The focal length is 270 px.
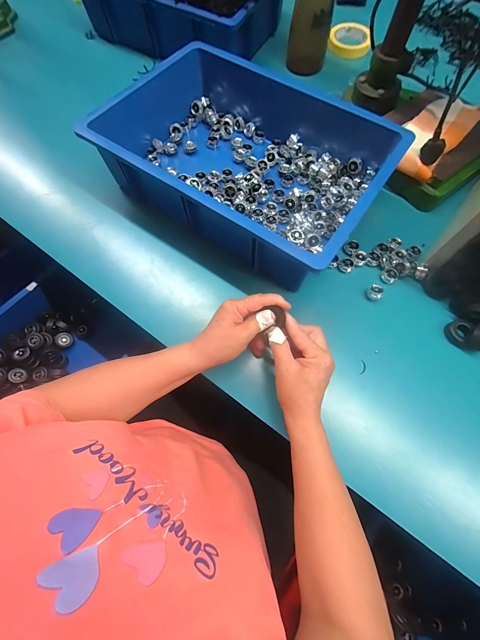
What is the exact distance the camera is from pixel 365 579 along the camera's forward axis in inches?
9.50

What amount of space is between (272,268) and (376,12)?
0.503m

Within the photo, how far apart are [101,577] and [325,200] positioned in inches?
21.71

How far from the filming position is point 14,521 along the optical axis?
0.534 ft

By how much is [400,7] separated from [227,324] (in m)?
0.613

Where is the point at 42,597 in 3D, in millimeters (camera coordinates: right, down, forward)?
(-104, 146, 140)

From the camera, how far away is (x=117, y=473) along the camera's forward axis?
0.741 ft

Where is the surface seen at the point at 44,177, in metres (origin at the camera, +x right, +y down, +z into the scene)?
(-0.998, -0.727, 1.367)

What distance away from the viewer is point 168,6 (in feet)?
1.958

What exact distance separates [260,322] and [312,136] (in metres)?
0.423

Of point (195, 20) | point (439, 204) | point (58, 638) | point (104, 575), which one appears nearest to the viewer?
point (58, 638)

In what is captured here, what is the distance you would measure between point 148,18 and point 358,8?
648 millimetres

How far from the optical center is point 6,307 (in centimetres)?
62.1

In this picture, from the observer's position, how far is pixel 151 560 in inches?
7.22

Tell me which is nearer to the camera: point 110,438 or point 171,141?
point 110,438

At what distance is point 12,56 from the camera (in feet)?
2.735

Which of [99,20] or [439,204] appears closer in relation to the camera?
[439,204]

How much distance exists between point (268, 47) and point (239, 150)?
1.870ft

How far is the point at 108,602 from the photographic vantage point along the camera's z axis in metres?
0.152

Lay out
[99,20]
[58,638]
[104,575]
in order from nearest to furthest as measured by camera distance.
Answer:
[58,638] → [104,575] → [99,20]

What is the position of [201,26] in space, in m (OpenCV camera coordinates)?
(-0.084, -0.644, 0.588)

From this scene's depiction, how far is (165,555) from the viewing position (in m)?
0.190
